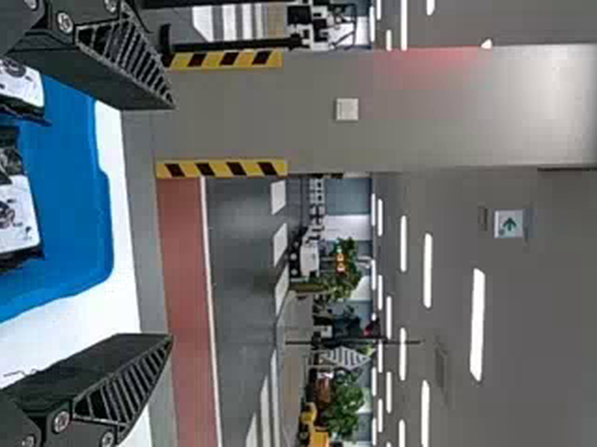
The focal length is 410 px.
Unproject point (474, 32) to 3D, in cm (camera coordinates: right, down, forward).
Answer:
(195.5, -212.2, 432.7)

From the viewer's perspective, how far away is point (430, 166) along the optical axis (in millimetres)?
2315

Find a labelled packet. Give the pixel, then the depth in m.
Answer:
[10, 216], 0.402 m

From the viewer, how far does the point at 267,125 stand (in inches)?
93.38

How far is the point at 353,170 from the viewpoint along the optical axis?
7.727ft

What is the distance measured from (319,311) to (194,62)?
8919 mm

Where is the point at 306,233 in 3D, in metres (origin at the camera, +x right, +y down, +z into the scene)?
(0.246, 0.275, 10.877)

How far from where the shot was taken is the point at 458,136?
2273mm

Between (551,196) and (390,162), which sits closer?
(390,162)

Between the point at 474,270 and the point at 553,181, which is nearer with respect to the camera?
the point at 553,181

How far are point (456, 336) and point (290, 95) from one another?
14.091ft

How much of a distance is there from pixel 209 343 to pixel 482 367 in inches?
116.28

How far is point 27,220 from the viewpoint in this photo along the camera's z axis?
42.1 centimetres

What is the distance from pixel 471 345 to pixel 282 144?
369.2 centimetres

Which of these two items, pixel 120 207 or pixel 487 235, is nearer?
pixel 120 207

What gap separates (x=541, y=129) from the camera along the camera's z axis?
2.220 meters

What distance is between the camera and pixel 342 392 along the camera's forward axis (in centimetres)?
990.4

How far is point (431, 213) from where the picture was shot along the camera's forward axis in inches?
256.80
